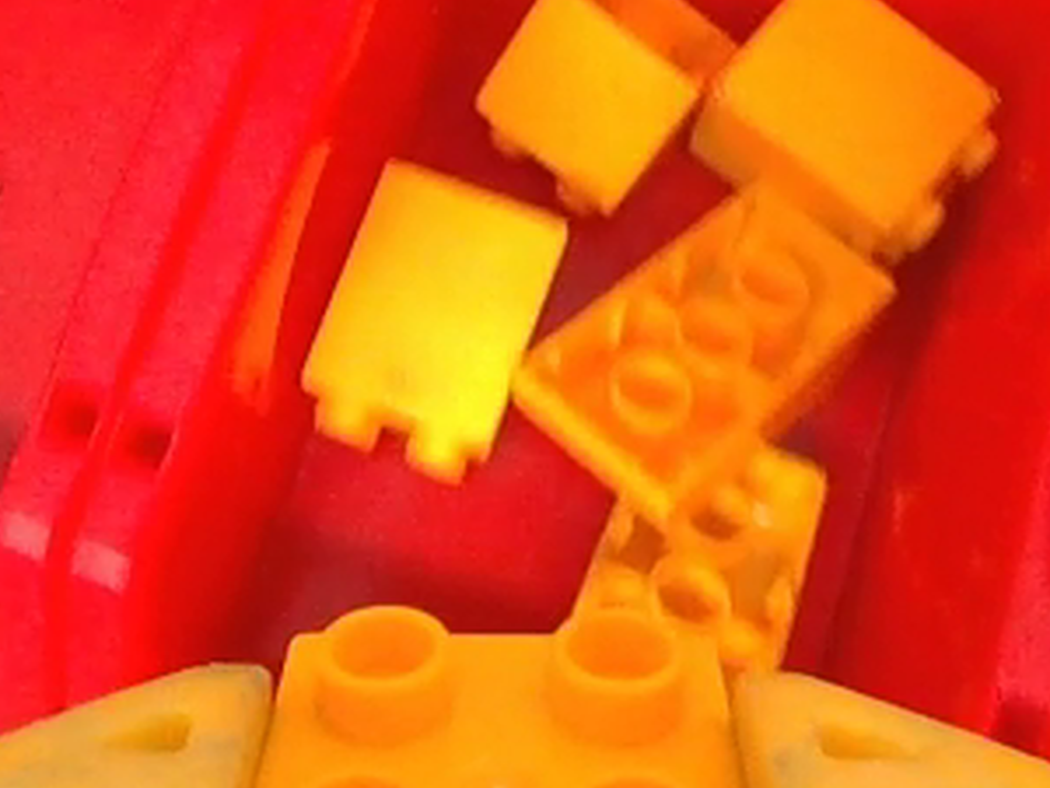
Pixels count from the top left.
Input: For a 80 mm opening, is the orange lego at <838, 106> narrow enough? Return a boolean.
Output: true
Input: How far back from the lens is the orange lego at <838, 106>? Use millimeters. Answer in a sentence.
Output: In this image, the depth of the orange lego at <838, 106> is roughly 226 mm.
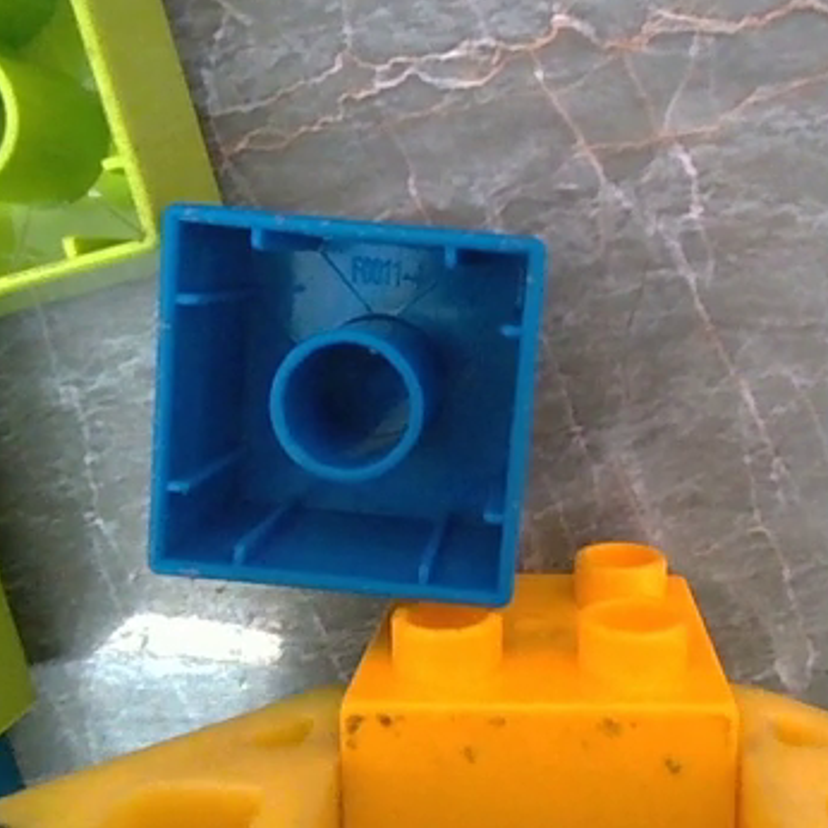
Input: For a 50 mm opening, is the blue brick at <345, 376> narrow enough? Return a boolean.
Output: true
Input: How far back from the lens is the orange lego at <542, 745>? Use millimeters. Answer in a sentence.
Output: In this image, the depth of the orange lego at <542, 745> is roughly 72 mm.
